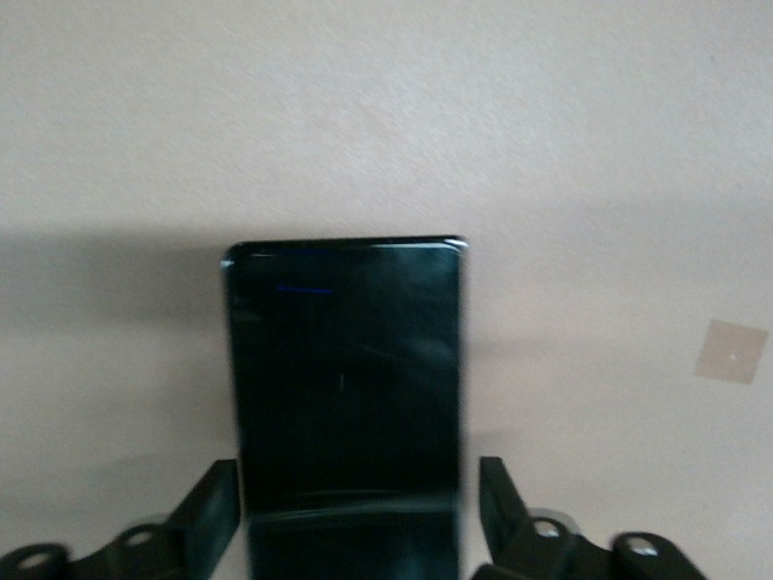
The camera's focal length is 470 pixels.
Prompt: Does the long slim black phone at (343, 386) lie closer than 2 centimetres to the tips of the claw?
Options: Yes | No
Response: No

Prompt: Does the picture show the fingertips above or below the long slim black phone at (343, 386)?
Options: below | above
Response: below

